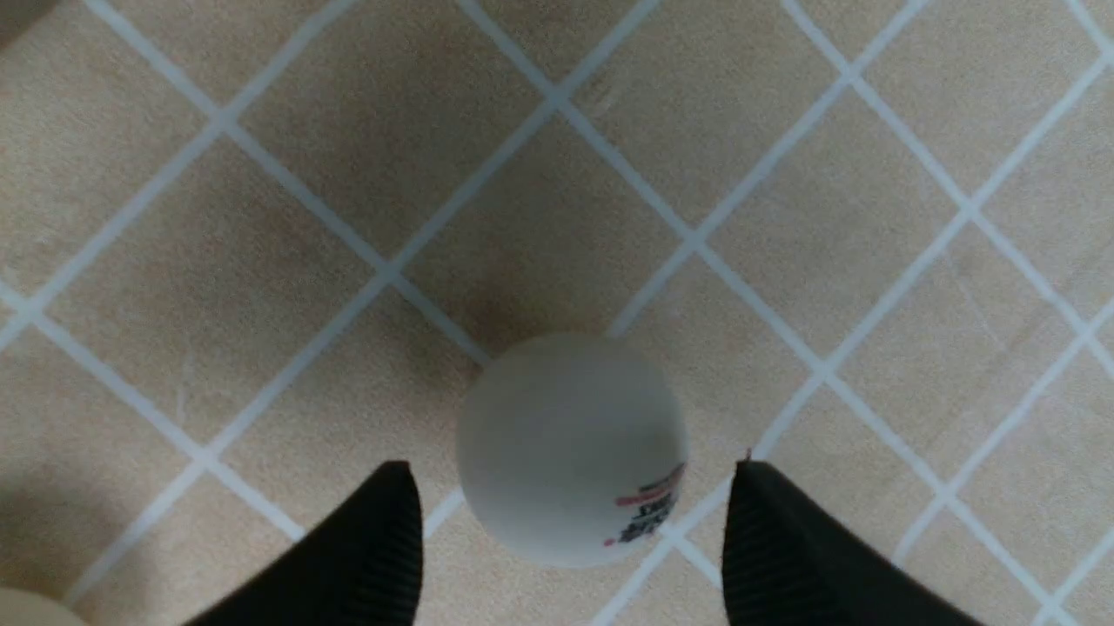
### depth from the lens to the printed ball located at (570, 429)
The printed ball located at (570, 429) lies at roughly 0.119 m from the camera.

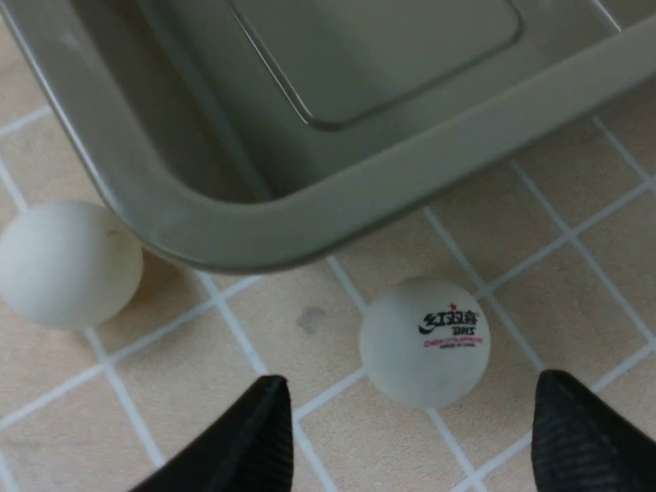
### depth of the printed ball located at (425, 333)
The printed ball located at (425, 333) lies at roughly 0.174 m from the camera.

